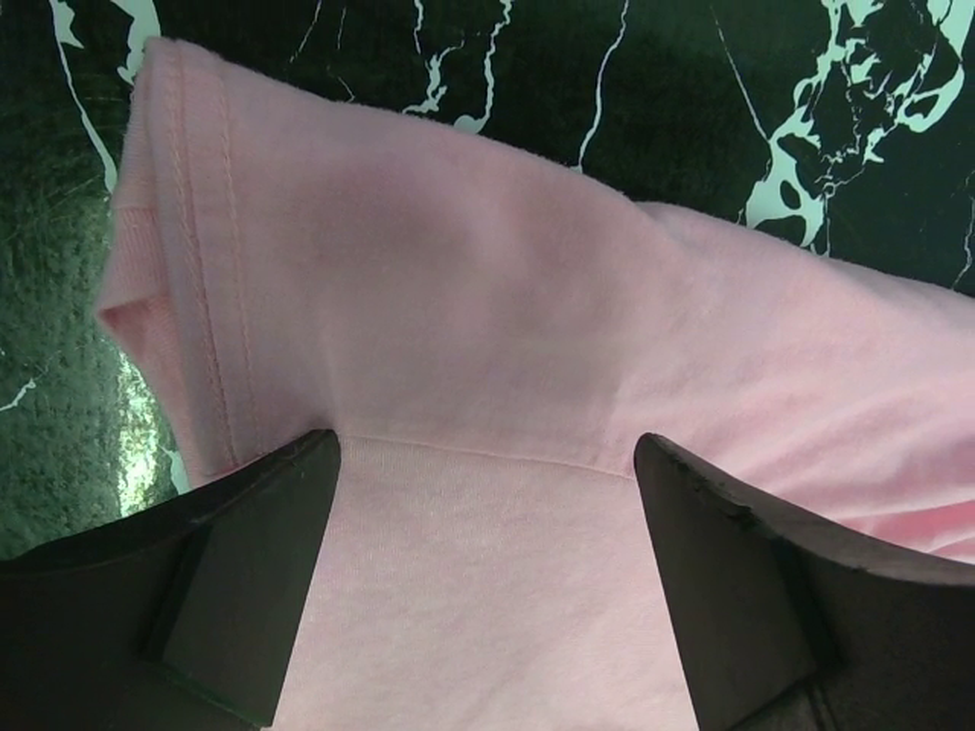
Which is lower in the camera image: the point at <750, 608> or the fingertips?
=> the point at <750, 608>
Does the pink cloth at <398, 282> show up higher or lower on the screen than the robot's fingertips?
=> higher
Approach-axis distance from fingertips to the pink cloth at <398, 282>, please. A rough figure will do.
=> 2 cm
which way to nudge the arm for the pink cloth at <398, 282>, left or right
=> left
